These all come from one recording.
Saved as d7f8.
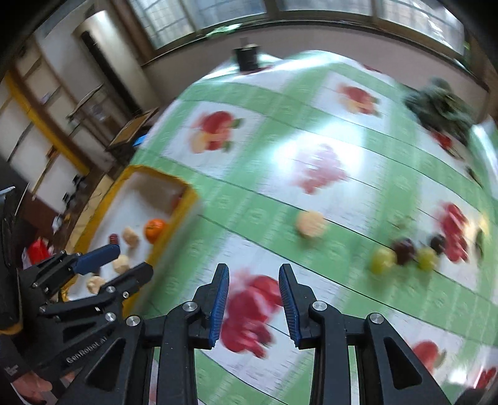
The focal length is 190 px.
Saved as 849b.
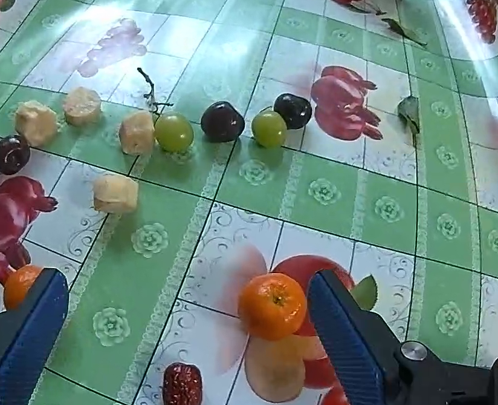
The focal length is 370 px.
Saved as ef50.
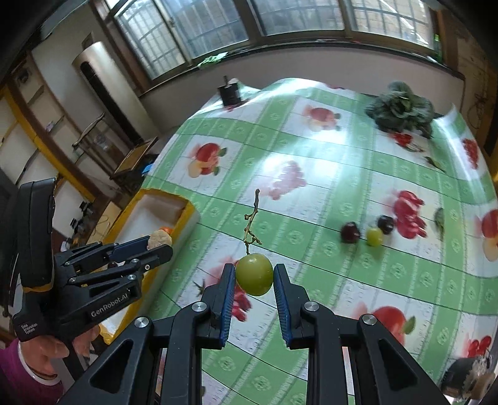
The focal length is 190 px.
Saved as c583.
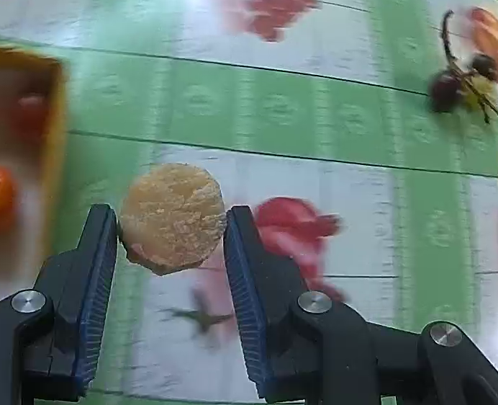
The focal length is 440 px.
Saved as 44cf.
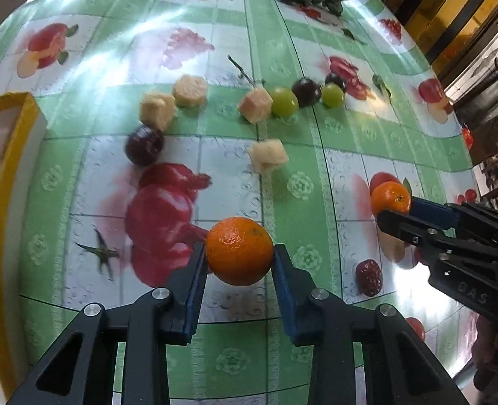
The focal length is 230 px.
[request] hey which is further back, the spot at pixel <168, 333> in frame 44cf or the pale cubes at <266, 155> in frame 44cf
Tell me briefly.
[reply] The more distant is the pale cubes at <266, 155> in frame 44cf.
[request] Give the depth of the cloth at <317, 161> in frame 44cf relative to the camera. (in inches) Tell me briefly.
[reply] It's 7.5 inches away.
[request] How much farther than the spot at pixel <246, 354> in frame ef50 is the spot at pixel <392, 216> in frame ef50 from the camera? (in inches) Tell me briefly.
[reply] That's about 1.2 inches.
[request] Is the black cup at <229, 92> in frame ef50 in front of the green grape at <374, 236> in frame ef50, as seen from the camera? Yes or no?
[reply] No.
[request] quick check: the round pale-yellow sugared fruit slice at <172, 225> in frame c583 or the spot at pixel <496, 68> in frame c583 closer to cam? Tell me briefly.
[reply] The round pale-yellow sugared fruit slice at <172, 225> in frame c583 is the nearer one.
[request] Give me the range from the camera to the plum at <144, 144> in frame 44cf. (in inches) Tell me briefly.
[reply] Around 5.5 inches.
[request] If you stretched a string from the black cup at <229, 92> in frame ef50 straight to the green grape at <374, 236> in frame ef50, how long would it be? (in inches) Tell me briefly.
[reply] 18.8 inches or so.
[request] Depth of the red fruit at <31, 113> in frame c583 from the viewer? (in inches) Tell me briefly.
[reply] It's roughly 7.8 inches from the lens.
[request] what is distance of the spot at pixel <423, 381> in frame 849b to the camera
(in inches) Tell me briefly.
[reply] 2.8 inches from the camera.
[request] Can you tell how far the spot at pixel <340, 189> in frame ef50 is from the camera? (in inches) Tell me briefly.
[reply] The depth is 10.9 inches.
